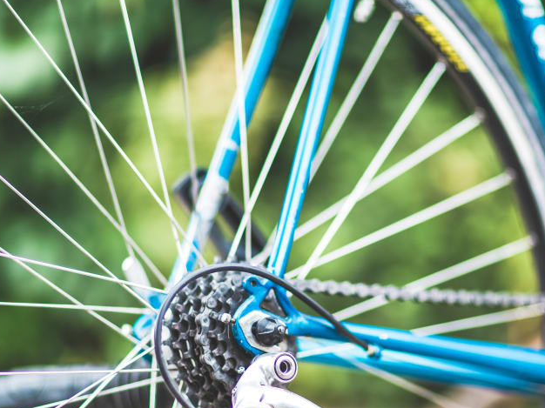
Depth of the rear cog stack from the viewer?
93.4 cm
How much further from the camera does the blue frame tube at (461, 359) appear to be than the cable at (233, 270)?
16.7 cm
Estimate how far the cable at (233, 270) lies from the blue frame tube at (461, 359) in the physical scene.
28.0 cm
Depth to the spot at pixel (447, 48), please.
114.9 cm
